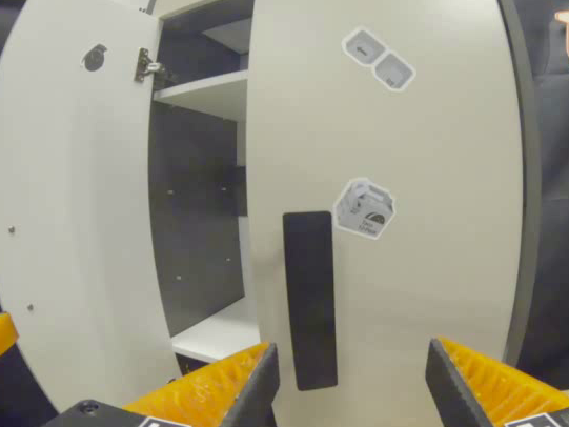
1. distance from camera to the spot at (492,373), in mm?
The z-distance from the camera to the spot at (492,373) is 93 millimetres.
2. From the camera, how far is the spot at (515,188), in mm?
The distance between the lens and the spot at (515,188) is 234 millimetres.
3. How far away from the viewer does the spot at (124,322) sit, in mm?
Seen from the camera, the spot at (124,322) lies at a depth of 416 millimetres.
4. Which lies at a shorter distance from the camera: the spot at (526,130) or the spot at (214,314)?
Out of the spot at (526,130) and the spot at (214,314), closest to the camera is the spot at (526,130).
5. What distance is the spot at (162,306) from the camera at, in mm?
The camera depth at the spot at (162,306) is 486 millimetres.
